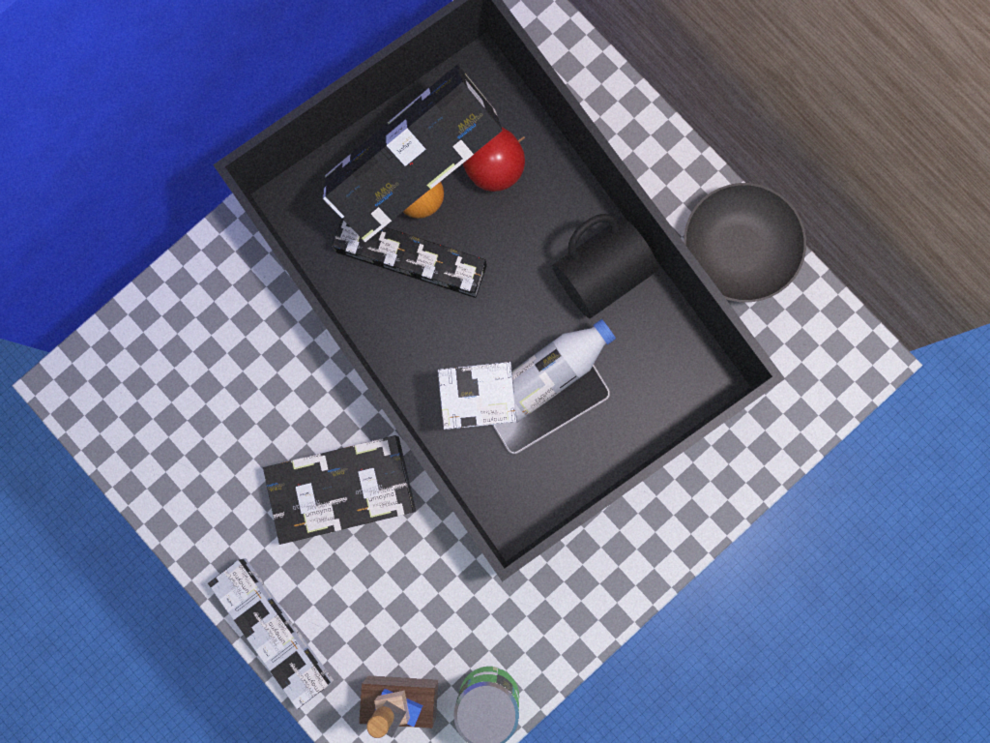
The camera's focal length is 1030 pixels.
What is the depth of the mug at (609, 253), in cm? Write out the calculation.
Physical size ≈ 11.2 cm
Endpoints: (563, 286), (639, 233)
Size in the image = √((639 − 563)² + (286 − 233)²) = 93 px
Distance = focal length × physical size ÷ size in the image = 1030 × 11.2 ÷ 93 = 124.0 cm
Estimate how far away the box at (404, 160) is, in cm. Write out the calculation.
Physical size ≈ 21.7 cm
Endpoints: (339, 215), (482, 95)
Size in the image = √((482 − 339)² + (215 − 95)²) = 187 px
Distance = focal length × physical size ÷ size in the image = 1030 × 21.7 ÷ 187 = 119.5 cm
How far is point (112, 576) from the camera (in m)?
1.967
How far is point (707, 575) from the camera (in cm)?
193.8
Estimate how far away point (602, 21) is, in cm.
154.9
